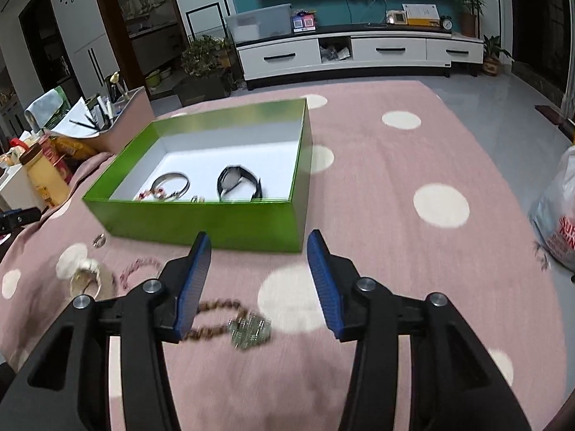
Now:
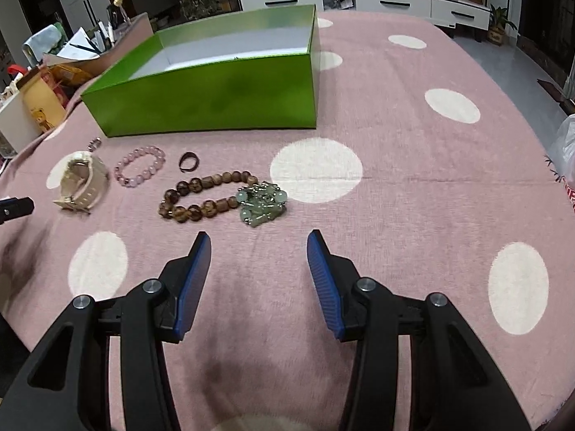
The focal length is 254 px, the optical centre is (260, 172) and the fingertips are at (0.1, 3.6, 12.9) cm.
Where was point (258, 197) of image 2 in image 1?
[246, 329]
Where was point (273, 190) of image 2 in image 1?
[259, 325]
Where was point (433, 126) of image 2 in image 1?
[417, 240]
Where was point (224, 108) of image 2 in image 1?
[216, 228]
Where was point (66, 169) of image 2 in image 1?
[75, 272]
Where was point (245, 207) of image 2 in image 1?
[235, 336]
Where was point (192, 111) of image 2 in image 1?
[187, 227]
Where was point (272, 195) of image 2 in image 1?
[257, 329]
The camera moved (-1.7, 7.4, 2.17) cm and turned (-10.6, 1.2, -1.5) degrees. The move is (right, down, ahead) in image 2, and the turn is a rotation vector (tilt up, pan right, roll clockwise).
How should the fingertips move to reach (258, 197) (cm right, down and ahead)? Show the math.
In image 1: (246, 329)
Lens distortion: too large to triangulate
Depth ≈ 17.3 cm
Right of the camera = (x − centre x) × depth ÷ focal length = (258 − 260) × 17.3 ÷ 254 = -0.1 cm
Down from the camera = (y − centre y) × depth ÷ focal length = (197 − 172) × 17.3 ÷ 254 = 1.7 cm
From the fingertips = (right, down, depth) − fingertips = (-0.1, 1.7, 17.3) − (0.1, 3.6, 12.9) = (-0.2, -1.9, 4.4) cm
Would closing now pinch that exact spot? no
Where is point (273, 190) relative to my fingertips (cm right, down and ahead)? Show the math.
In image 1: (259, 325)
Lens distortion: too large to triangulate
Depth ≈ 17.2 cm
Right of the camera = (x − centre x) × depth ÷ focal length = (273 − 260) × 17.2 ÷ 254 = 0.9 cm
Down from the camera = (y − centre y) × depth ÷ focal length = (190 − 172) × 17.2 ÷ 254 = 1.2 cm
From the fingertips = (right, down, depth) − fingertips = (0.9, 1.2, 17.2) − (0.1, 3.6, 12.9) = (0.8, -2.4, 4.3) cm
Would closing now pinch that exact spot? no
